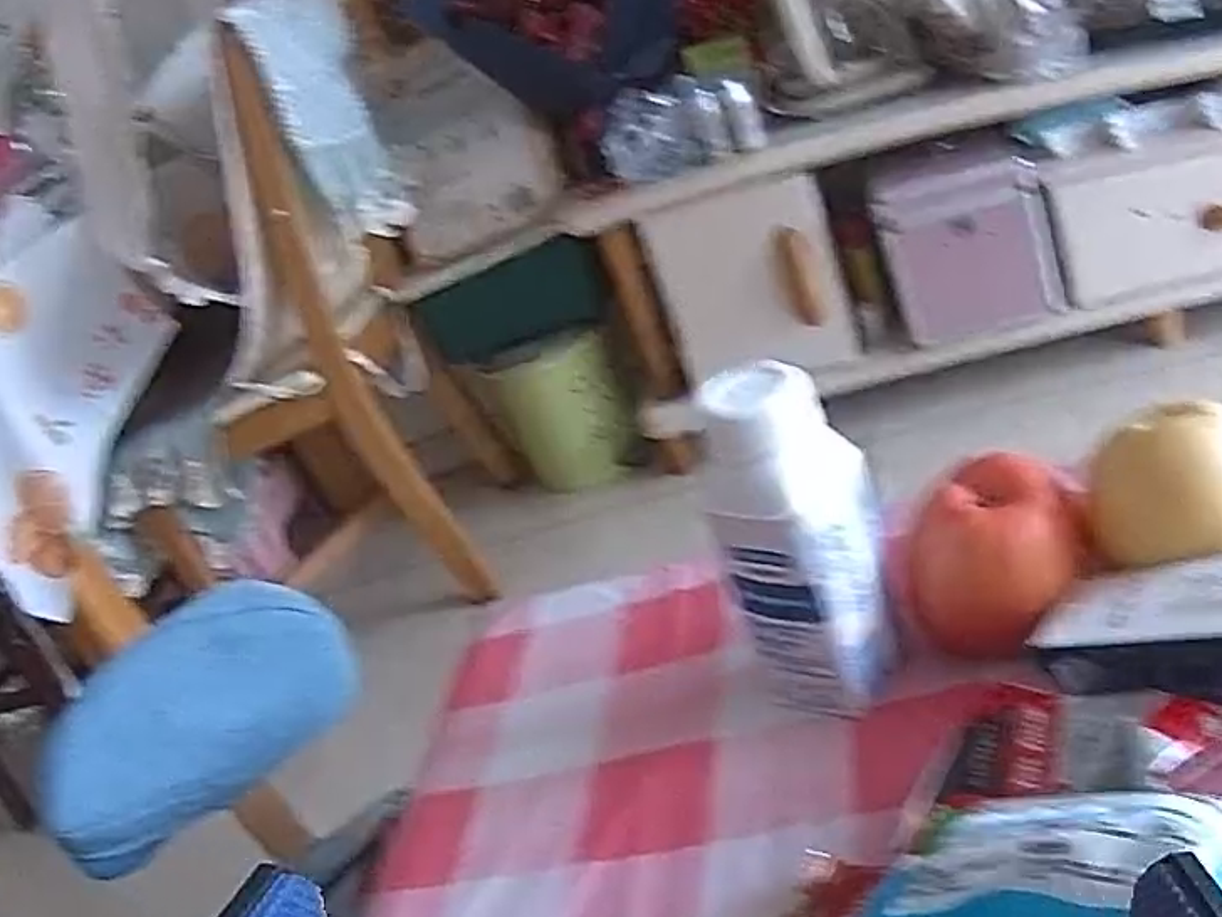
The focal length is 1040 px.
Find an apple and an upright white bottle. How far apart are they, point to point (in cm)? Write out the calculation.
Apple: at (987, 551), depth ≈ 37.1 cm
Upright white bottle: at (796, 533), depth ≈ 35.4 cm
Difference in the image plane ≈ 7.2 cm
Depth difference = 37.1 - 35.4 = 1.7 cm
Straight-line distance = √(difference in the image plane² + depth difference²) = √(7.2² + 1.7²) = 7.4 cm
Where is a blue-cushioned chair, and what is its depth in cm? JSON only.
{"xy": [192, 719], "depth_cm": 64.3}
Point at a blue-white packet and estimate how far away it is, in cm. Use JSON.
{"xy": [1033, 870], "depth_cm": 24.8}
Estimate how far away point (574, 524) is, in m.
1.579
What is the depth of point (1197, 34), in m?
1.176
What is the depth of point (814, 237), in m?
1.343
